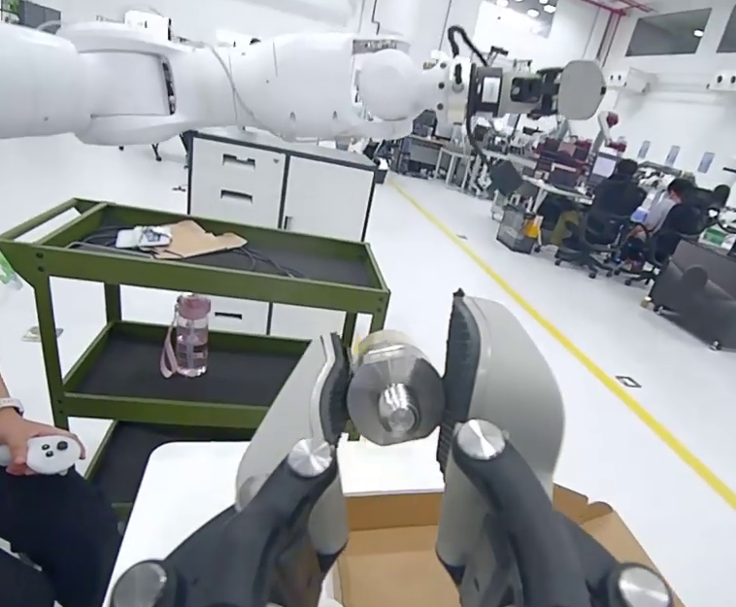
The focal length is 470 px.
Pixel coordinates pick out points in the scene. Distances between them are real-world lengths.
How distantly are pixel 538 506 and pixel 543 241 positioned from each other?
4.883 m

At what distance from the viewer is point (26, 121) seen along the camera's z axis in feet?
1.364

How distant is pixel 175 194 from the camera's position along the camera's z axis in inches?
143.46

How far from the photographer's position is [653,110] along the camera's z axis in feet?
19.661

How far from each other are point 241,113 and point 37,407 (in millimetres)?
1500

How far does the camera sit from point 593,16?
19.939 feet

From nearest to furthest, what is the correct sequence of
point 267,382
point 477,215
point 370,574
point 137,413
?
point 370,574 < point 137,413 < point 267,382 < point 477,215

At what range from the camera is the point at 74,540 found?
709 millimetres

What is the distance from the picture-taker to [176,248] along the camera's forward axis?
42.09 inches

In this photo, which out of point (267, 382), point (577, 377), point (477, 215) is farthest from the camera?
point (477, 215)

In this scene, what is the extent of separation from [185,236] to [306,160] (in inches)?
33.60

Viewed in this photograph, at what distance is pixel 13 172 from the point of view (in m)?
3.363

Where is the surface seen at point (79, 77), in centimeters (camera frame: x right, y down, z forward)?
(-26.8, -21.0, 45.6)

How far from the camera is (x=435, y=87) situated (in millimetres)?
548

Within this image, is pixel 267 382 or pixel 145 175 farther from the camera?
pixel 145 175

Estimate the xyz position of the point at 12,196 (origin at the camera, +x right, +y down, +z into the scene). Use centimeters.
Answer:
(-216.2, -64.8, 297.4)

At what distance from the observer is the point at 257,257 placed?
3.692 feet

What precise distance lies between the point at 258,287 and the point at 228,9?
22.732 feet

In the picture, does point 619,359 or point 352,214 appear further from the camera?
point 619,359

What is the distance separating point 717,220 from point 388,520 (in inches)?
163.45

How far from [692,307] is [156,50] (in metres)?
3.819

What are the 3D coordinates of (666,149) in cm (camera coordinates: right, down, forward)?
(389.6, -206.2, 576.7)

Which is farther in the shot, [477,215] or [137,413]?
[477,215]
